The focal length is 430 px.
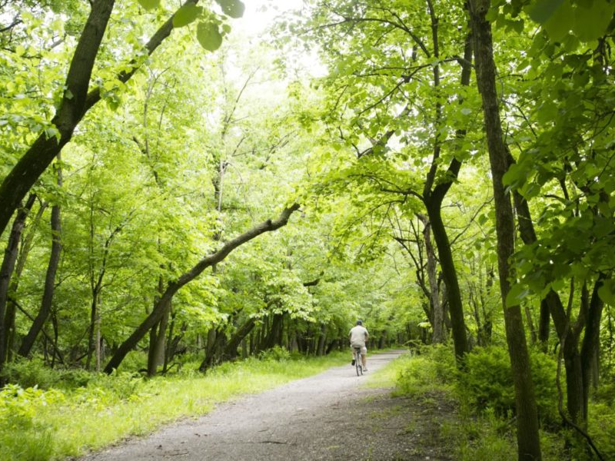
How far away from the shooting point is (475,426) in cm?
520

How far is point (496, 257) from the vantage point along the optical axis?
4060 mm

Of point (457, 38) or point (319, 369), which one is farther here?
point (319, 369)

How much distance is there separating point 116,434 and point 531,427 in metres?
5.35

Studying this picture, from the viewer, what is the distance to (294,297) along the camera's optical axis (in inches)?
711

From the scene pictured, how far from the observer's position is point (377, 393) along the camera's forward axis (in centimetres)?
931

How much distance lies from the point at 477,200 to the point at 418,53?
6.11 m

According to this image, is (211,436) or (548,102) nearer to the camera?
(548,102)

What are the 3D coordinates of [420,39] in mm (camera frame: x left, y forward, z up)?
(-2017, 7554, 3384)

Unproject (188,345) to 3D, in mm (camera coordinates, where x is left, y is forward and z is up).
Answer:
(9788, 37172, -9580)

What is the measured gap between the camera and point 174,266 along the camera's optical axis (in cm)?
1206

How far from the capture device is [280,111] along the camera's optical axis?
45.8 feet

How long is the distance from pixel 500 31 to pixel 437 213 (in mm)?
4311

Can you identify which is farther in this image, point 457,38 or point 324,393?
point 324,393

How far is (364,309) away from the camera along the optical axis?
31.9 meters

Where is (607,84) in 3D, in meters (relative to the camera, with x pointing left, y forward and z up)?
(-1.97, 2.69, 0.96)

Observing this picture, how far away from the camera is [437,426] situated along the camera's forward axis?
5.60 m

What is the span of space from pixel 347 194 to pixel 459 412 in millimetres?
5213

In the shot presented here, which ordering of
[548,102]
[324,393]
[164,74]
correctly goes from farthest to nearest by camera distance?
[164,74] > [324,393] > [548,102]

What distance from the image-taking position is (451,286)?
312 inches

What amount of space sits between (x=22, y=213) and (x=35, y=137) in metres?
3.62

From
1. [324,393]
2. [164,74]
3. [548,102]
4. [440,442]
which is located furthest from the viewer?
[164,74]

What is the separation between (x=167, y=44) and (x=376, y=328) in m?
34.7
